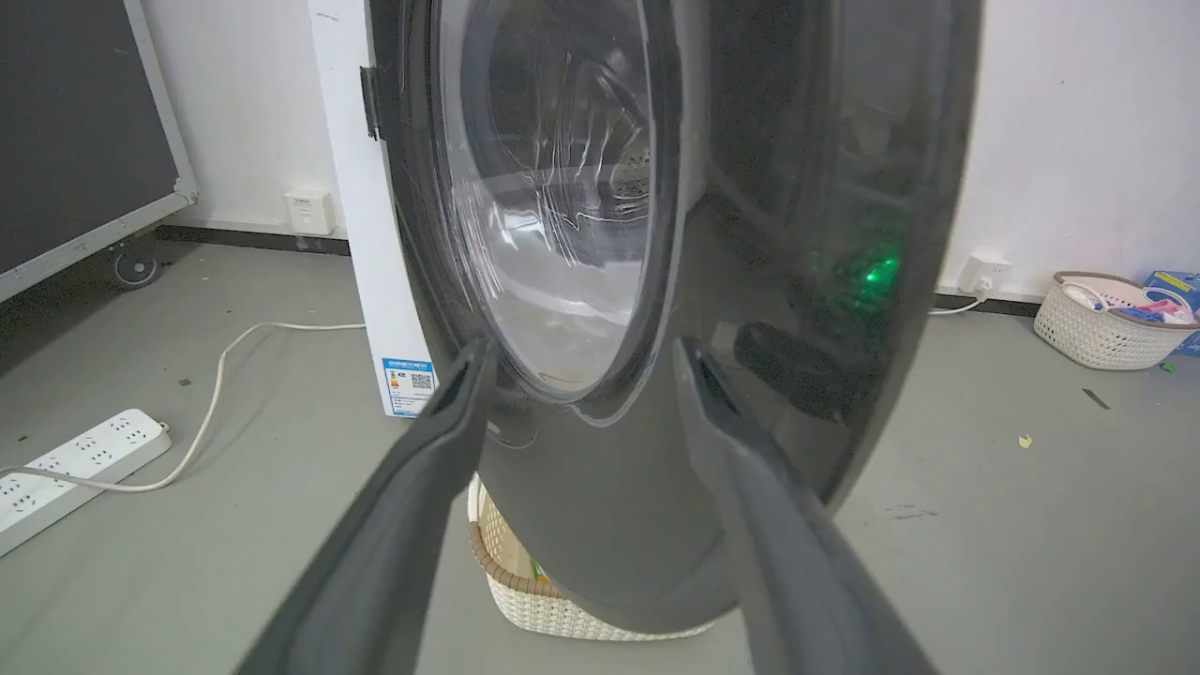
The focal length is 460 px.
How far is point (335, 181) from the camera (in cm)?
105.4
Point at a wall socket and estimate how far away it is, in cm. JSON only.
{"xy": [989, 268], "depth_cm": 108.4}
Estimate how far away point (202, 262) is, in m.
1.078
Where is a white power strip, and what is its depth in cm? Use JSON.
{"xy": [110, 451], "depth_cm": 59.6}
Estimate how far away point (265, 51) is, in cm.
90.5
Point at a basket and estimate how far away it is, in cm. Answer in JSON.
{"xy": [531, 603], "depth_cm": 41.1}
